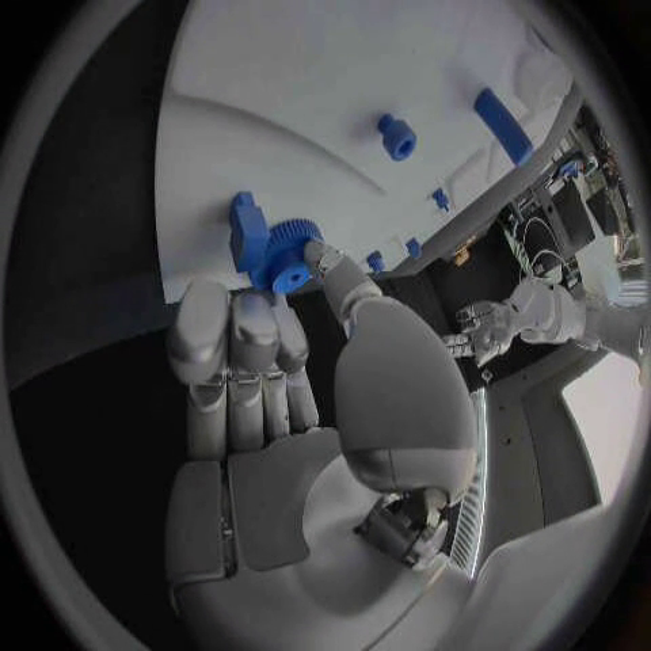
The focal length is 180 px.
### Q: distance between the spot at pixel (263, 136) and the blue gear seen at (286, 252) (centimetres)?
6.6 cm

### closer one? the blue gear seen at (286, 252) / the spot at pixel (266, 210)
the spot at pixel (266, 210)

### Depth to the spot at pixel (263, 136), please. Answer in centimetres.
5.6 cm

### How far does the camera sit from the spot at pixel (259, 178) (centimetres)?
7.3 cm

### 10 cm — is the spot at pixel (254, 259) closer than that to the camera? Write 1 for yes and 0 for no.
1

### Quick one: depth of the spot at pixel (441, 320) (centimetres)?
194.0 cm

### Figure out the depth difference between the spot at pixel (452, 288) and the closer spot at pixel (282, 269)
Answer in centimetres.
187.7 cm

